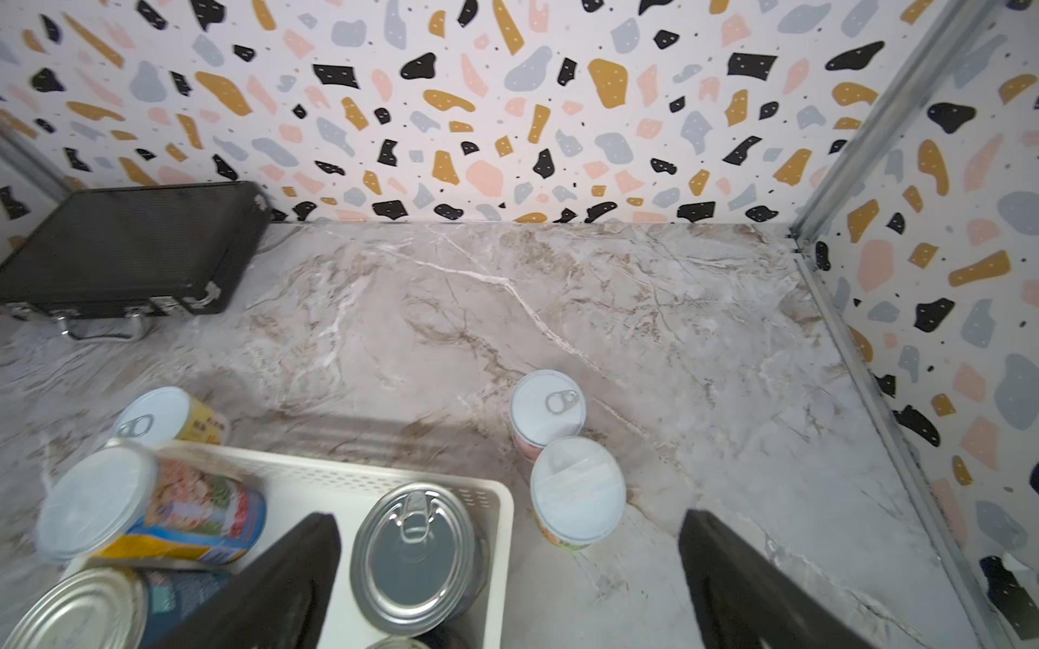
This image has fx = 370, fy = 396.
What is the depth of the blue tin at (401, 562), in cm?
24.5
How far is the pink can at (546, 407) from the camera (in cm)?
35.6
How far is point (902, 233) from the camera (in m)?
0.438
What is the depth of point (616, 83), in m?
0.450
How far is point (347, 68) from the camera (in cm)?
45.4
